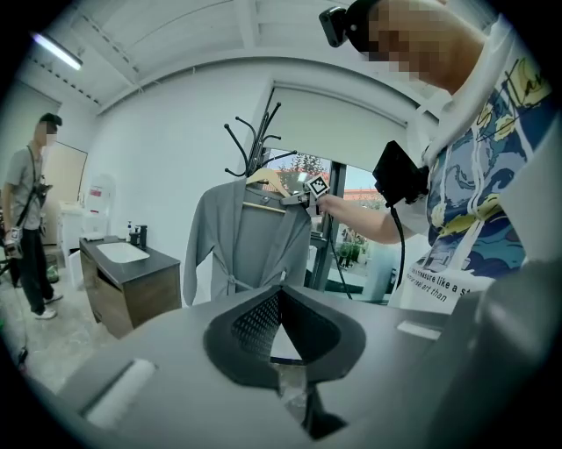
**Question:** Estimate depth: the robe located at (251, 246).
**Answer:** That's 53 centimeters.

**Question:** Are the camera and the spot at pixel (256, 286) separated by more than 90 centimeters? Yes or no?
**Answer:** No.

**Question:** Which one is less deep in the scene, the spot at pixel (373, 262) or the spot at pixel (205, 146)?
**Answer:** The spot at pixel (205, 146) is closer to the camera.

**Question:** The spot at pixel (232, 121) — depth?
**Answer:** About 85 centimeters from the camera.

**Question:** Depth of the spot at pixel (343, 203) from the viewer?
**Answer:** Around 47 centimeters.

